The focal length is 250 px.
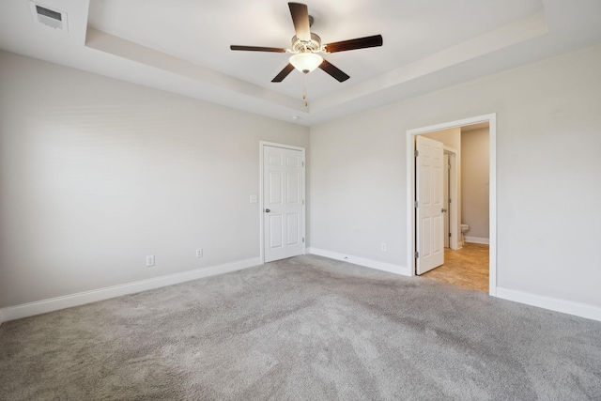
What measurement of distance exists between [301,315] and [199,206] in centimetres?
218

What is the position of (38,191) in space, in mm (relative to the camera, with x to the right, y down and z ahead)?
(-2691, -97, 2623)

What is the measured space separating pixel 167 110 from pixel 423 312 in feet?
13.0

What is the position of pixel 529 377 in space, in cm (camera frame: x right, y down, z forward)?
(151, 117, 168)

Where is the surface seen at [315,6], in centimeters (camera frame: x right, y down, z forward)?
(13, -163, 214)

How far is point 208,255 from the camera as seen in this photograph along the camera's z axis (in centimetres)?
383

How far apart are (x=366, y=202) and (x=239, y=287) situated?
2.41m

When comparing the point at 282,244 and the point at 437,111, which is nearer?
the point at 437,111

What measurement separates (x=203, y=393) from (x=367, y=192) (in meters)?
3.48

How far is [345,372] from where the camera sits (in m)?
1.75

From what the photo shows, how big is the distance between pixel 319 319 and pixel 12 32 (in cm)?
376

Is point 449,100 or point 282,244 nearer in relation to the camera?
point 449,100

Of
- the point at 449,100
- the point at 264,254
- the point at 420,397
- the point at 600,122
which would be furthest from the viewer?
the point at 264,254

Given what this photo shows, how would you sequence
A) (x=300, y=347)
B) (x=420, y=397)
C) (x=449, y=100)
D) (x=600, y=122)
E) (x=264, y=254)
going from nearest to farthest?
(x=420, y=397)
(x=300, y=347)
(x=600, y=122)
(x=449, y=100)
(x=264, y=254)

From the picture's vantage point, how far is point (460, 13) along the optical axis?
2.24 metres

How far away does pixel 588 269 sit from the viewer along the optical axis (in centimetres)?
247

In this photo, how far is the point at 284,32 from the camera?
2.51m

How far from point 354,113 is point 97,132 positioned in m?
3.65

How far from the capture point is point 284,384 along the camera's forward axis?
165cm

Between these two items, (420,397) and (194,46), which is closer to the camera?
(420,397)

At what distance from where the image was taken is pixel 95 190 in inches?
115

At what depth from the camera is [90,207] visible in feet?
9.50

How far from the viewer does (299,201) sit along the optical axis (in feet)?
16.6
